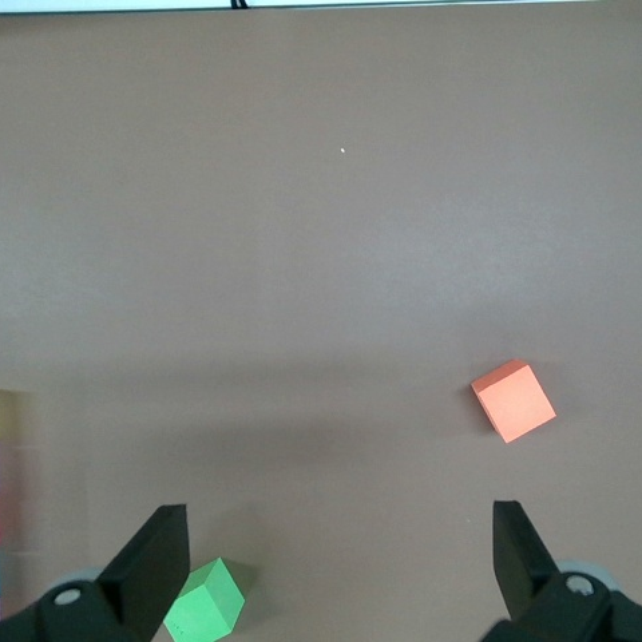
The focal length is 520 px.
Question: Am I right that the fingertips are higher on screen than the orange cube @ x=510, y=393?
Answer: No.

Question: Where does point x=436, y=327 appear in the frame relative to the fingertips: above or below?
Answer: Above.

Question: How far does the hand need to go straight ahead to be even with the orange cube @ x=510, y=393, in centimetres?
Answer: Roughly 37.0 centimetres.

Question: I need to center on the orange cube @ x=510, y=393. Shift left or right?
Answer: Right.

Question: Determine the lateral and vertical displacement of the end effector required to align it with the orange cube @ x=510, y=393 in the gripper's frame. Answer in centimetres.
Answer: 15.5 centimetres right and 5.7 centimetres down.

